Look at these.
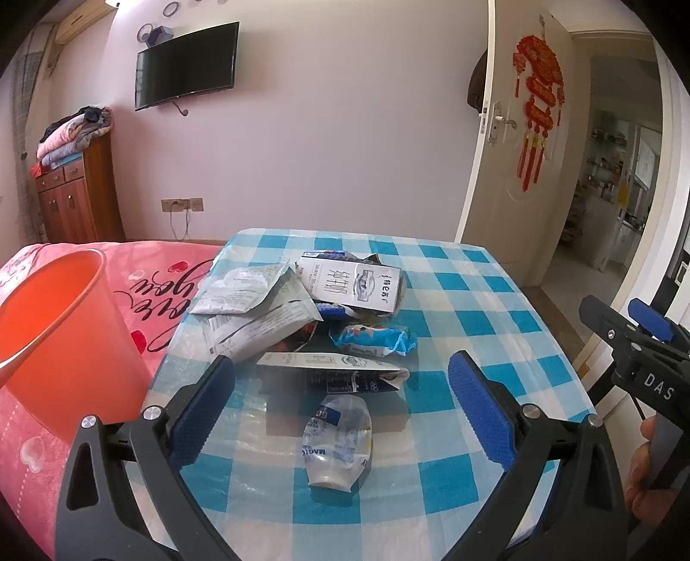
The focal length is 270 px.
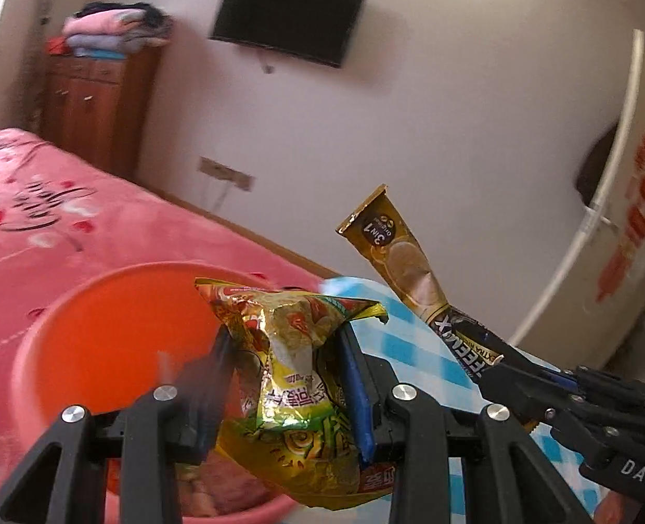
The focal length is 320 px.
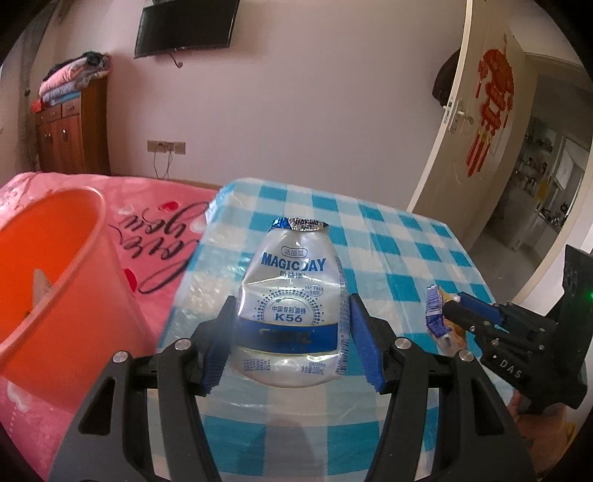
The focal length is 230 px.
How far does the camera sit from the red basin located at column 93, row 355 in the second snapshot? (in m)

0.182 meters

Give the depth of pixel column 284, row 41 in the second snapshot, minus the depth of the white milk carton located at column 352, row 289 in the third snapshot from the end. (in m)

0.911 meters

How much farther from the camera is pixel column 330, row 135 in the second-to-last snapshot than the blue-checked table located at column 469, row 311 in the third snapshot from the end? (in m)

1.059 meters

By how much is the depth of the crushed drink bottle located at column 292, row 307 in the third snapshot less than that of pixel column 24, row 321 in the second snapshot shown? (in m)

0.218 meters

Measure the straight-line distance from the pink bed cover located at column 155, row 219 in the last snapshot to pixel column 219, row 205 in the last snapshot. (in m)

0.222 meters

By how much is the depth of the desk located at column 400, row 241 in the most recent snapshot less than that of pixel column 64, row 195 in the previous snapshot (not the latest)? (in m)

0.173 meters

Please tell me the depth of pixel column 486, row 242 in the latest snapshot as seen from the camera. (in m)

2.052 meters

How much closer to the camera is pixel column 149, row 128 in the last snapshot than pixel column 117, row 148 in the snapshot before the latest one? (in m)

0.211 meters

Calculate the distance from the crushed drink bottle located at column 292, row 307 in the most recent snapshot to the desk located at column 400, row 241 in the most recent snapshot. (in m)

0.401 meters

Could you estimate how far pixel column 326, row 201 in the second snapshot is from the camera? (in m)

1.584 meters

